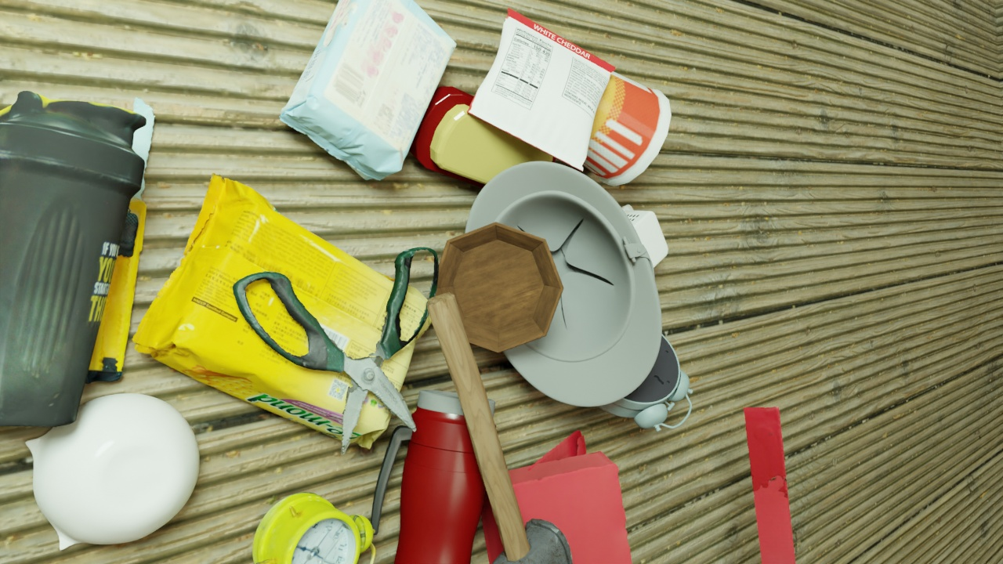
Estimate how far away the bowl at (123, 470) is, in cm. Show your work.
Edges: (32, 470), (198, 470)
Real size ≈ 12.5 cm
Apparent size = 198 − 32 = 166 px
Focal length ≈ 720 px
Depth = focal length × real size / apparent size = 720 × 12.5 / 166 = 54.2 cm
